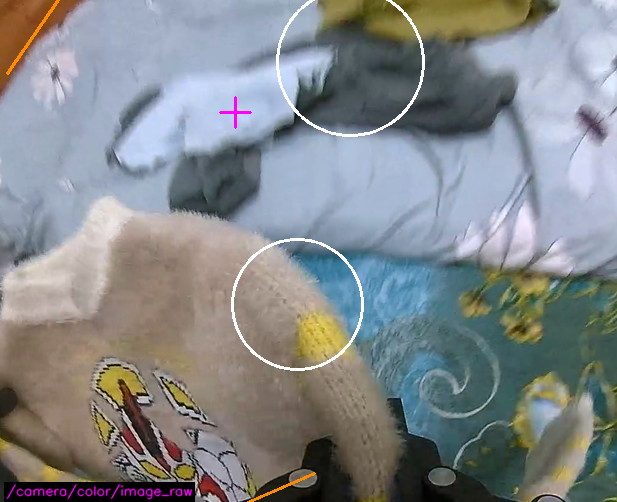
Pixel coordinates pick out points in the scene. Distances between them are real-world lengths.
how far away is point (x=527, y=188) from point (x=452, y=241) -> 3.8 inches.
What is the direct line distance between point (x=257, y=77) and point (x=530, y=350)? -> 18.2 inches.
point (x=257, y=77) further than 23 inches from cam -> No.
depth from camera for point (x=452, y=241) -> 12.9 inches.
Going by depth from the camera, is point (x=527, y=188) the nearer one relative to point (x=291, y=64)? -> Yes.
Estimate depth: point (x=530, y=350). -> 11.0 inches.
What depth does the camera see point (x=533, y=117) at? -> 12.3 inches.
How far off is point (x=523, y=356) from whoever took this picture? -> 11.0 inches.
